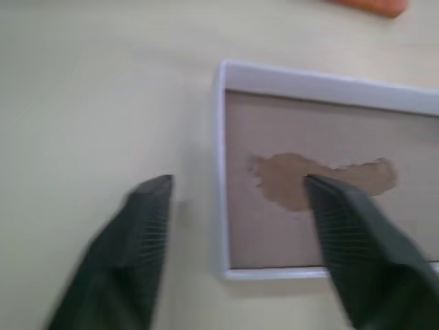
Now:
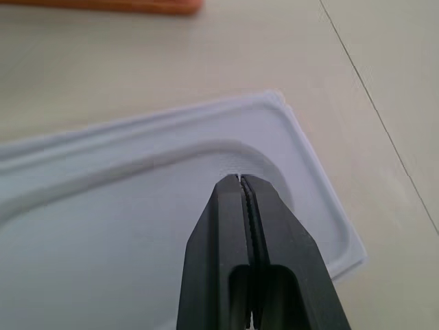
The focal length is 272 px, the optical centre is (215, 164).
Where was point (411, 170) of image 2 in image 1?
out of view
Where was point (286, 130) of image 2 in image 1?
out of view
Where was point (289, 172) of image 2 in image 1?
out of view
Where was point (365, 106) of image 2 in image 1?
out of view
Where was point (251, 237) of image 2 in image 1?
on the gripper
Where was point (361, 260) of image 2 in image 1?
out of view
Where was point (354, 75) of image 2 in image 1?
out of view
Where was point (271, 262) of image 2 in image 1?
on the gripper
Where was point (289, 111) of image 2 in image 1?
out of view
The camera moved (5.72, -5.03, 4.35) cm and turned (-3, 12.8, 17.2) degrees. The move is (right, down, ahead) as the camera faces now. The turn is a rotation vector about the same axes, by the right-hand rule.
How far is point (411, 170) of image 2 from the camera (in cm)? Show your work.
Same point in image 1: out of view, so can't triangulate
Estimated depth ≈ 18.6 cm
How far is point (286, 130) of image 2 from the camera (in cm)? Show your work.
Same point in image 1: out of view, so can't triangulate
Estimated depth ≈ 15.2 cm
